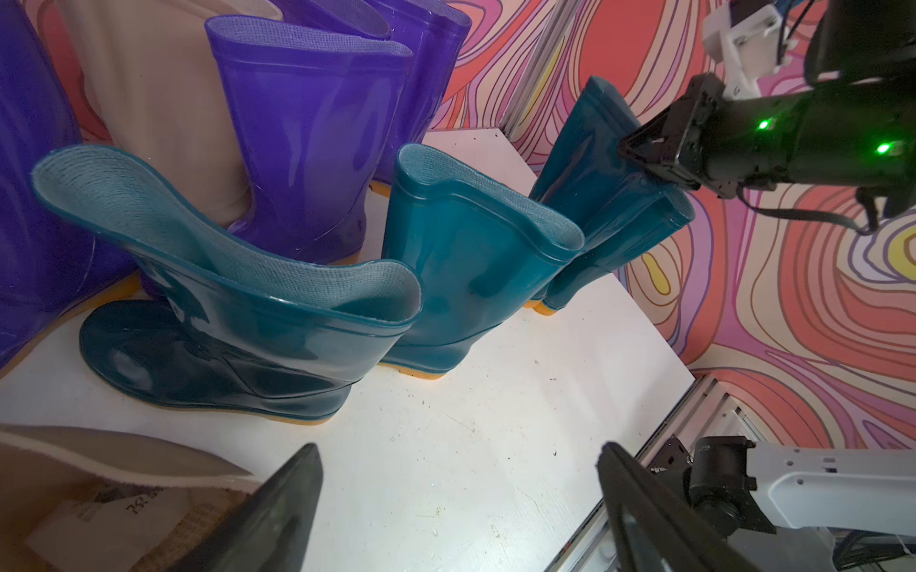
How far is the dark teal rubber boot located at <484, 245> laterally from where the fingertips are in centimetres? Just the number. Positive means right. Answer: 2.1
What forward advance puts the fingertips level with the glossy beige rubber boot located at <154, 86> in centimetres? Just the number. Answer: 26.2
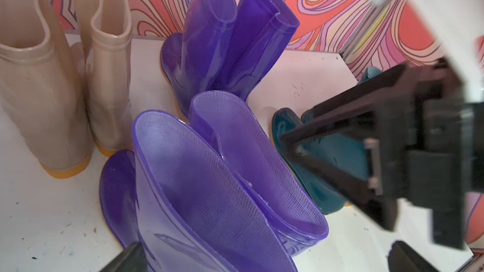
How far is the translucent purple rubber boot located at <222, 118> laterally from where the fingertips are in centimetres? Just the number. Count right as positive. Answer: -4.4
What forward advance puts the fingertips level with the beige boot located at <24, 50> in centimetres? Just the number. Answer: 13.2
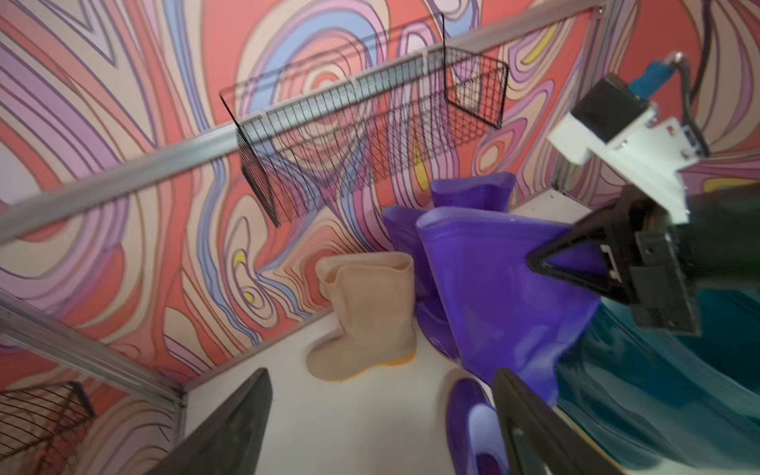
How far is the glossy beige rubber boot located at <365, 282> laterally from where the fingertips are in centimetres? Just the number. Count right as positive. Answer: -2.5
What forward advance puts the fingertips level with the glossy beige rubber boot in centimetres? Just the number. Answer: 28.3
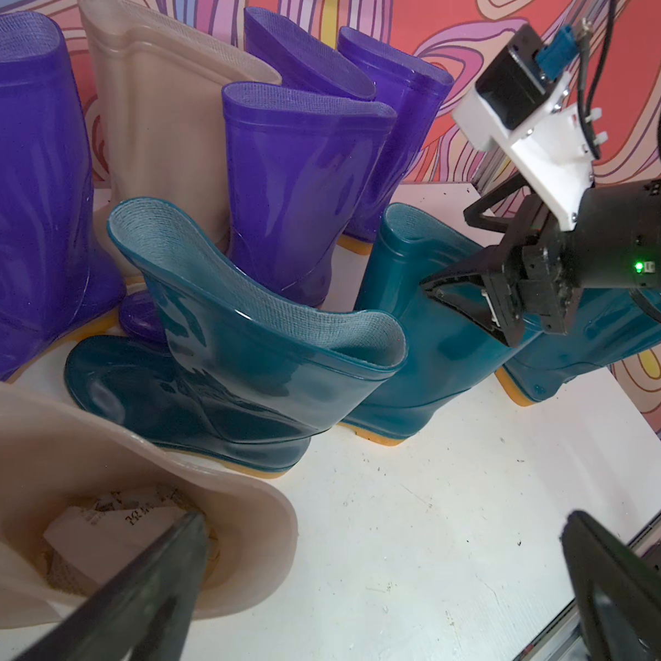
How far is the glossy beige rubber boot located at <163, 67> laterally from where the fingertips are in centimetres? Just the number. Use signs: + is right. Answer: -18.7
What forward advance puts the fingertips level with the glossy beige rubber boot located at <163, 67> in centimetres? Just the number. Answer: 31.1
